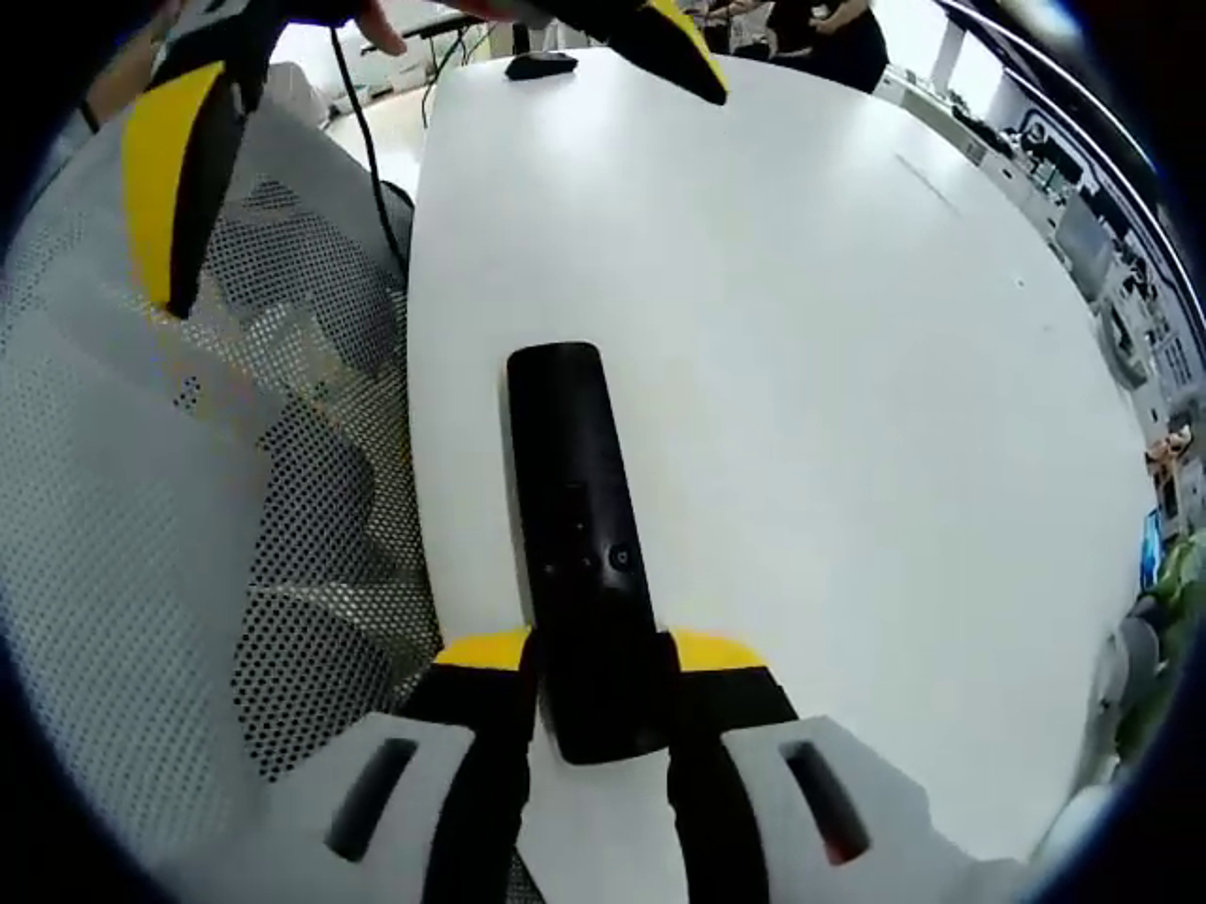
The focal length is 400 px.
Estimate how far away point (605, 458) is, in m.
0.137
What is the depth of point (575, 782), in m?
0.106
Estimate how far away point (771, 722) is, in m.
0.059
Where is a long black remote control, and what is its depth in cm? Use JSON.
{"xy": [596, 629], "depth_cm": 11.4}
